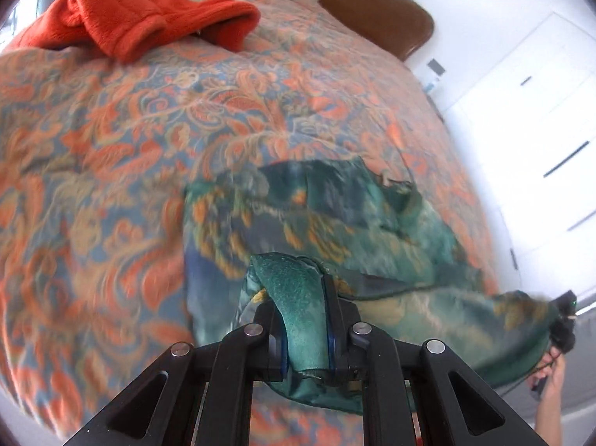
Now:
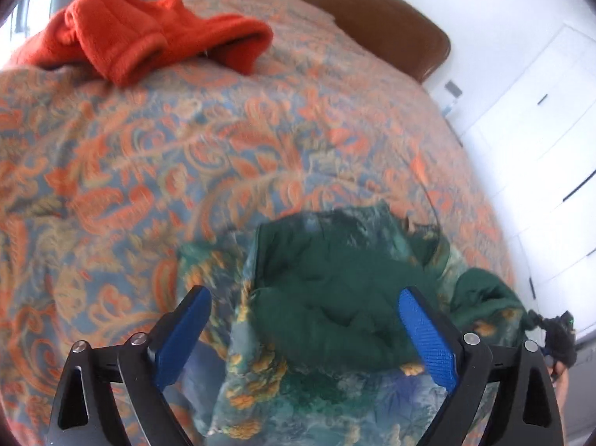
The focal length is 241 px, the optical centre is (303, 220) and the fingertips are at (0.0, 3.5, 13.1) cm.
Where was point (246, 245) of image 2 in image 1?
[242, 182]
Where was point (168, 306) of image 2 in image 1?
[176, 234]
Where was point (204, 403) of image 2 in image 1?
[206, 312]
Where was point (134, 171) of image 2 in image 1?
[143, 129]
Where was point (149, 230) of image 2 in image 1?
[159, 174]
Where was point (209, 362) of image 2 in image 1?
[212, 274]
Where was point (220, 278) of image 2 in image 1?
[221, 206]
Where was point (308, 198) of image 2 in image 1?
[292, 152]
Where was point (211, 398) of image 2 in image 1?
[214, 307]
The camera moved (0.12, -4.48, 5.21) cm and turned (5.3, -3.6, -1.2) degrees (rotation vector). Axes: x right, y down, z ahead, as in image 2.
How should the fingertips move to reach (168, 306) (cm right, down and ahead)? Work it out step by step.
Match in image 1: (176, 234)
Lens distortion: too large to triangulate
Depth by eye ≈ 18.3 cm
Right of the camera ≈ -12.3 cm
Down from the camera ≈ 7.9 cm
Offset = (right, down, depth) - fingertips = (-12.3, 7.9, 18.3) - (0.0, 3.5, 13.1) = (-12.3, 4.4, 5.2) cm
If I closed now, would that point be between the fingertips? no
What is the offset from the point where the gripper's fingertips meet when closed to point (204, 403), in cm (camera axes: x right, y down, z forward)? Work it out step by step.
Match in image 1: (206, 312)
Lens distortion: too large to triangulate
Depth by eye ≈ 14.3 cm
Right of the camera ≈ -8.2 cm
Down from the camera ≈ 15.2 cm
Offset = (right, down, depth) - fingertips = (-8.2, 15.2, 14.3) - (0.0, 3.5, 13.1) = (-8.2, 11.7, 1.2) cm
If I closed now, would that point be between the fingertips? no
